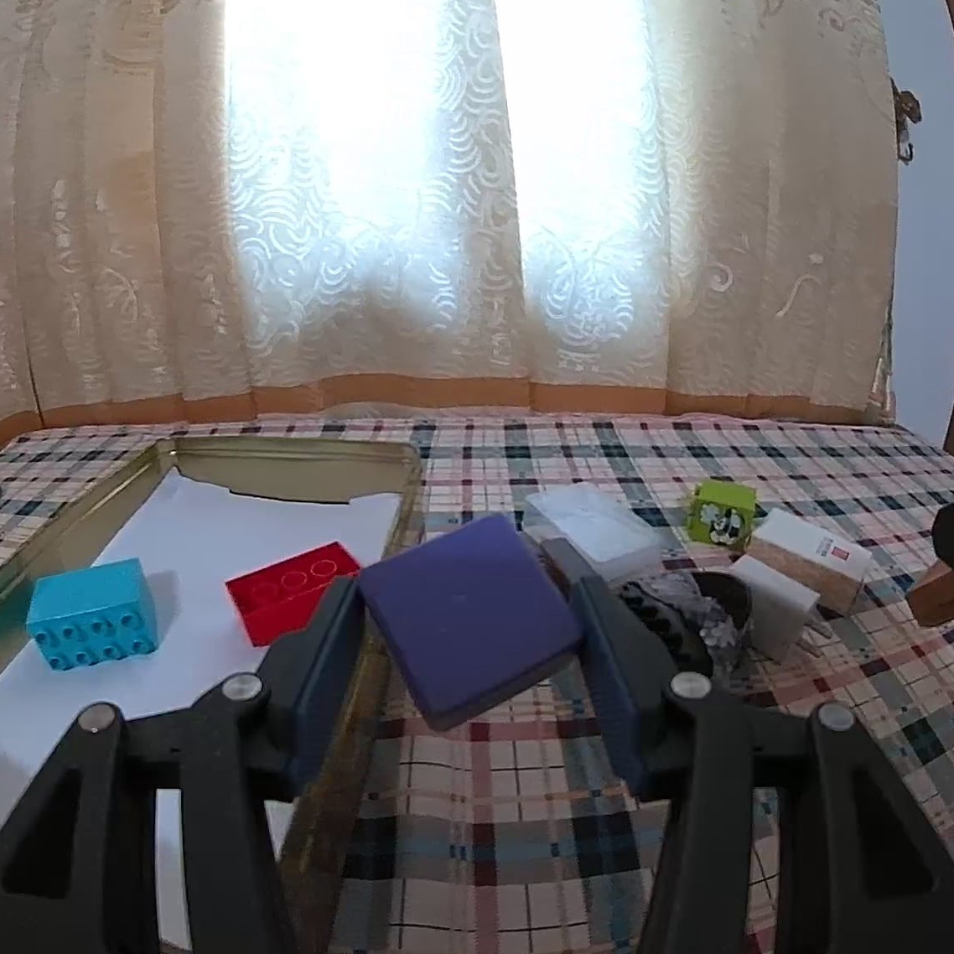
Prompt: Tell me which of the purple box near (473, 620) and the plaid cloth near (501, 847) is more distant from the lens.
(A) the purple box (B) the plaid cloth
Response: (B) the plaid cloth

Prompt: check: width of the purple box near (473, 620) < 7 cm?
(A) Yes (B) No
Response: (A) Yes

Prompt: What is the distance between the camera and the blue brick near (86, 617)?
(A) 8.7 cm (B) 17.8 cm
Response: (B) 17.8 cm

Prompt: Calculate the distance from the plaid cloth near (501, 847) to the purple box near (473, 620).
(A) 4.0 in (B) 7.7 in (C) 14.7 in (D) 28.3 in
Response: (A) 4.0 in

